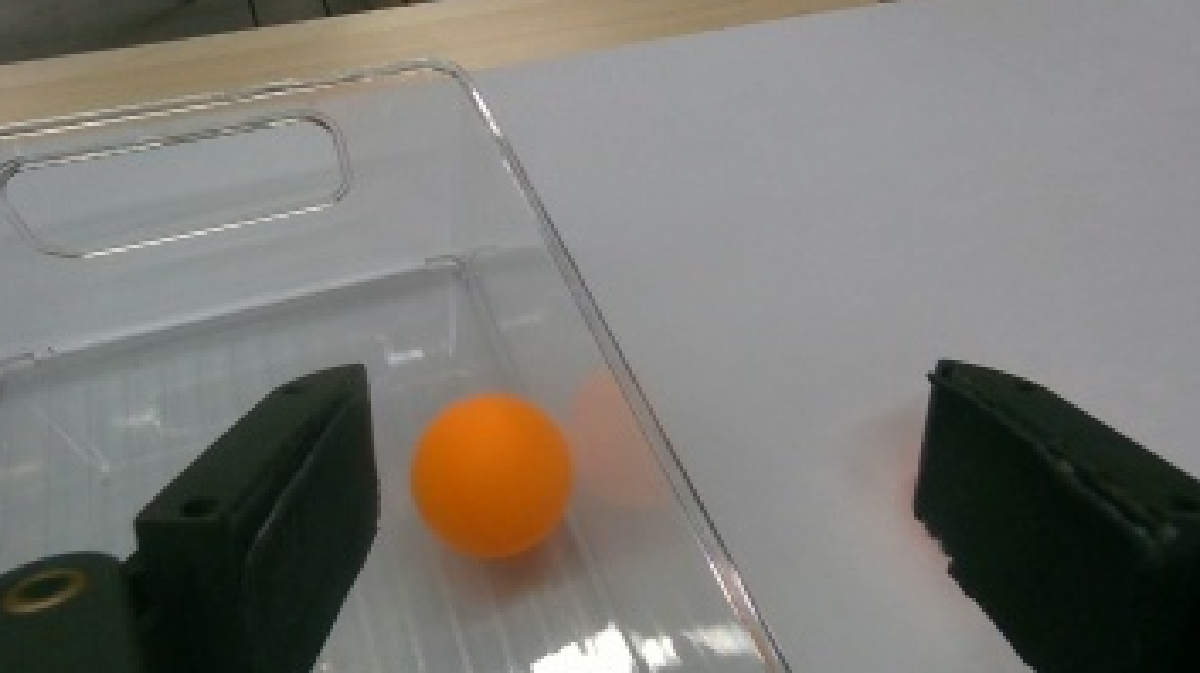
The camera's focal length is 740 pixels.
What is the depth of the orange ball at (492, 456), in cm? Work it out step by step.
Physical size ≈ 4.0 cm
Endpoints: (492, 395), (492, 559)
Apparent size = 559 - 395 = 164 px
Distance = focal length × physical size / apparent size = 740 × 4.0 / 164 = 18.0 cm
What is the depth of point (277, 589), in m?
0.071
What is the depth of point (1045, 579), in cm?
7.5
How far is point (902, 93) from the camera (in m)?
0.342
